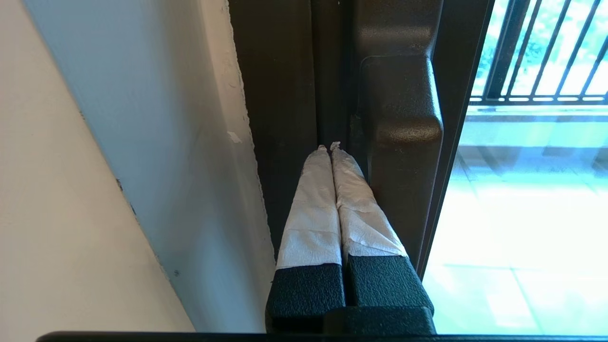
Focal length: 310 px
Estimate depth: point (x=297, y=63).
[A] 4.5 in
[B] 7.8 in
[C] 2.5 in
B
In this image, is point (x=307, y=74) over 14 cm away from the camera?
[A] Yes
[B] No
A
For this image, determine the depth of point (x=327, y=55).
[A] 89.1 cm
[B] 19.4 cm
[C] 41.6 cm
B
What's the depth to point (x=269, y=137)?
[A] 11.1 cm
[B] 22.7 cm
B
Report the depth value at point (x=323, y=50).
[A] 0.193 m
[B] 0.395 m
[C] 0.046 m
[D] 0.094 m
A
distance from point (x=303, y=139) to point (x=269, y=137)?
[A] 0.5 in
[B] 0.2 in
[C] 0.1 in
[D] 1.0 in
D
